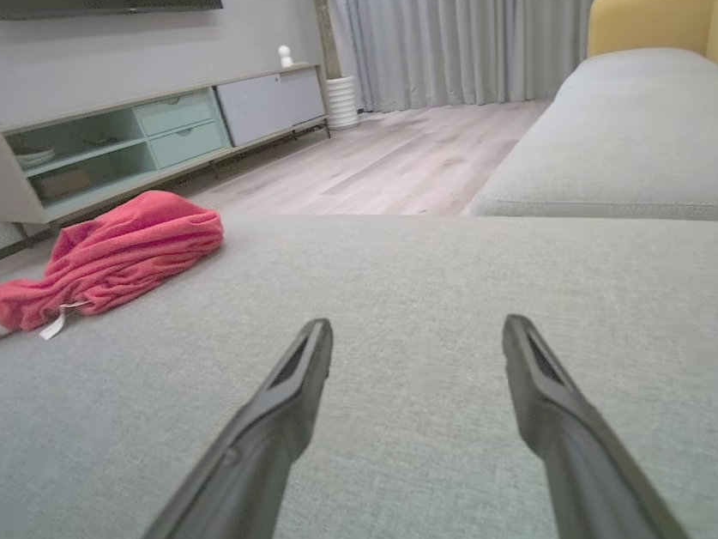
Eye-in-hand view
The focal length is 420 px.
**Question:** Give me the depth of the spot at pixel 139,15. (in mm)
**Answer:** Somewhere near 2411 mm.

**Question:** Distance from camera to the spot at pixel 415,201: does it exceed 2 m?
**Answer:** no

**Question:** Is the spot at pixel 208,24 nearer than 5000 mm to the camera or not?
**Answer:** yes

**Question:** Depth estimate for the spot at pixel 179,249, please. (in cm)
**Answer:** Maybe 44.1 cm.

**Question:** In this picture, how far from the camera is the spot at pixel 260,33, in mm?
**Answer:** Somewhere near 3081 mm.

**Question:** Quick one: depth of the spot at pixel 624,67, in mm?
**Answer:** Roughly 1456 mm from the viewpoint.

